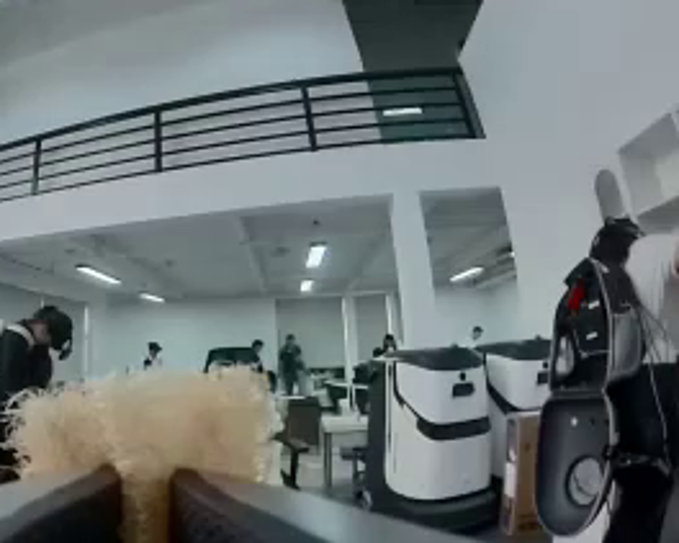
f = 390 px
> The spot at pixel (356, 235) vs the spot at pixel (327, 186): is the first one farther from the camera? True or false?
true
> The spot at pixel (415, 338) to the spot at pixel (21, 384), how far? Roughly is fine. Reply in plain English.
The distance from the spot at pixel (415, 338) to the spot at pixel (21, 384) is 10 ft.
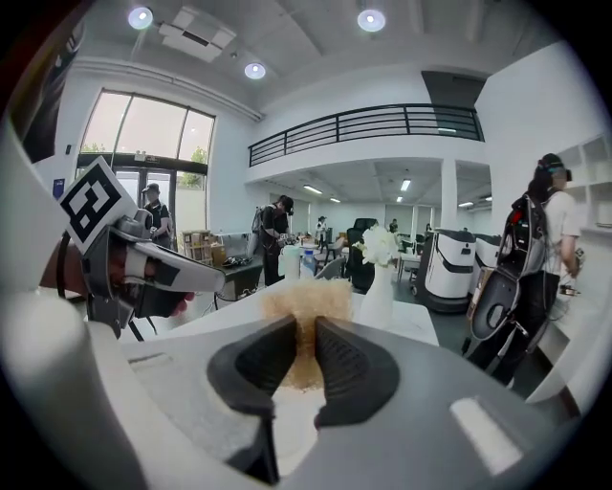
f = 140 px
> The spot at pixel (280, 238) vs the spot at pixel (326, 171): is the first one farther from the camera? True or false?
false
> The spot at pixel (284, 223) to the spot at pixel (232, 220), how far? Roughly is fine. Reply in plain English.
The distance from the spot at pixel (284, 223) to the spot at pixel (232, 220) is 10 ft.
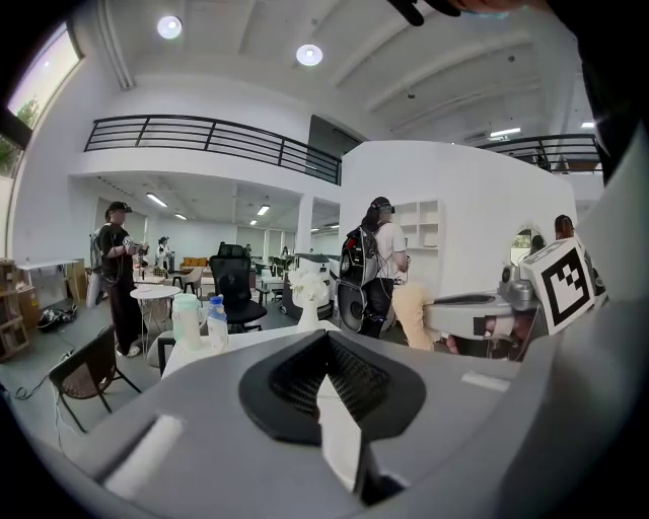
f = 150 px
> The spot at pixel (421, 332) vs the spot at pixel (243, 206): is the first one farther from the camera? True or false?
false
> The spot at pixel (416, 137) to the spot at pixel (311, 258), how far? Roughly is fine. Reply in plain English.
The distance from the spot at pixel (416, 137) to the spot at pixel (311, 258) is 16 ft.
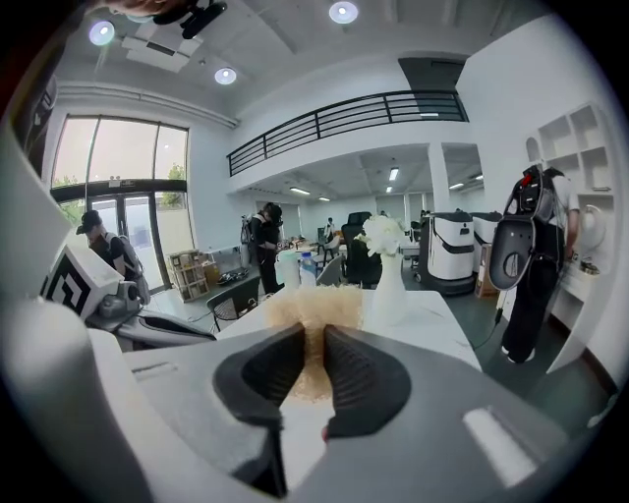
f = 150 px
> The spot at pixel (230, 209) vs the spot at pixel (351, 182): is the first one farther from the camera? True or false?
false
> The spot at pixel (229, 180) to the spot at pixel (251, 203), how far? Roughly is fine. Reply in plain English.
The distance from the spot at pixel (229, 180) to the spot at pixel (251, 203) is 4 ft.
